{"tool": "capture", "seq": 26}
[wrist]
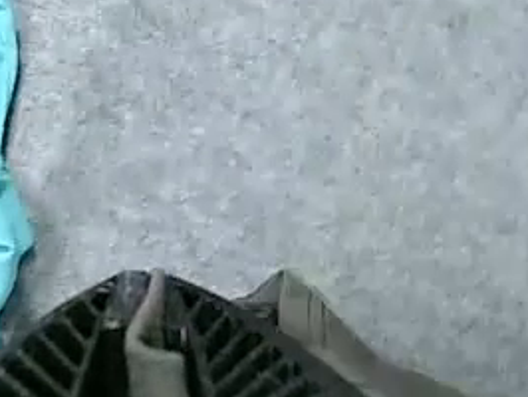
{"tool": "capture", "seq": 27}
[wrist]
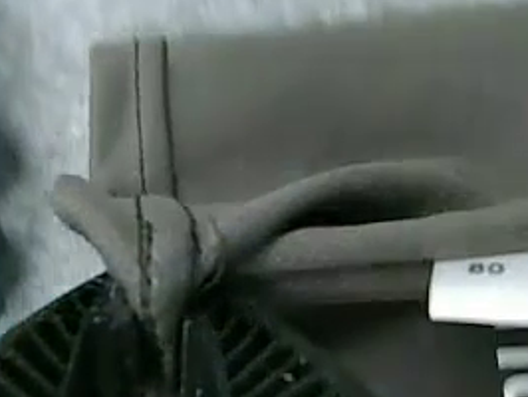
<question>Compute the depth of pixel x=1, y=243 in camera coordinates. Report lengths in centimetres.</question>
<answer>The depth is 22.4 cm.</answer>
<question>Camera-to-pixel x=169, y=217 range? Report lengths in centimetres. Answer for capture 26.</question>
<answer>38.3 cm, roughly.</answer>
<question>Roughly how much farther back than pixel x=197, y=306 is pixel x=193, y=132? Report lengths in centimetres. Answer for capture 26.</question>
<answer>Pixel x=193, y=132 sits 27.3 cm further back.</answer>
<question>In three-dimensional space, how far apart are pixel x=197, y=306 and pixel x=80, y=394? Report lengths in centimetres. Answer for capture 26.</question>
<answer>roughly 2.3 cm</answer>
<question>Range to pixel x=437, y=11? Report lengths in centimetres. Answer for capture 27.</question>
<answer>The depth is 22.0 cm.</answer>
